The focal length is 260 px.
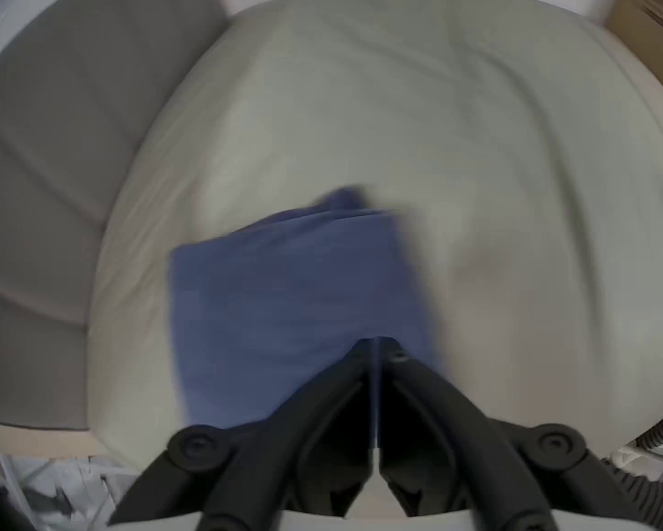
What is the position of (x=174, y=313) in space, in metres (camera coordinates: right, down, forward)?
(-0.156, 0.050, 0.229)

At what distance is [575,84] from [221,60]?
0.648 metres

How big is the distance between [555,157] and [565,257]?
0.122 m

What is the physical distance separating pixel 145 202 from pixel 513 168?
443 mm

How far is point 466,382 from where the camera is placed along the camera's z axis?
164mm

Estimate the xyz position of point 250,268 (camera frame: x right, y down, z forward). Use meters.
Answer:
(-0.071, 0.004, 0.222)

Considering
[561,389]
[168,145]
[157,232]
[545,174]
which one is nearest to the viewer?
[561,389]

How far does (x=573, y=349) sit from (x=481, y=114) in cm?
26.4

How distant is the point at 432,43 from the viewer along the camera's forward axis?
0.278m

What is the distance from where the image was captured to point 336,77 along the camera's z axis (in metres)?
0.282

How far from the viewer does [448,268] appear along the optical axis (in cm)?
19.0

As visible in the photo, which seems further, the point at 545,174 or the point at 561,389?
the point at 545,174

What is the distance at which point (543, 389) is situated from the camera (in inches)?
5.70

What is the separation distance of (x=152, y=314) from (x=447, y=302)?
284mm

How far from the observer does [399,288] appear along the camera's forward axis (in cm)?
19.4

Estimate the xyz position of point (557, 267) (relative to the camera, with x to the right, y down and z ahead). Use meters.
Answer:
(0.194, 0.008, 0.167)

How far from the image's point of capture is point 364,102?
0.258m

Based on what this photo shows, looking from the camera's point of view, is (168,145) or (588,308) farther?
(168,145)

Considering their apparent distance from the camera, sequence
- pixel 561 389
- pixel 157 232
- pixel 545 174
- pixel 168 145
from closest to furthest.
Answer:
1. pixel 561 389
2. pixel 545 174
3. pixel 157 232
4. pixel 168 145

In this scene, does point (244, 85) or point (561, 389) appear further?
point (244, 85)

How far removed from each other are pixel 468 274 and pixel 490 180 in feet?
0.319

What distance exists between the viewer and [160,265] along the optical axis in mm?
251

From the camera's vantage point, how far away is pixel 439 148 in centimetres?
22.2
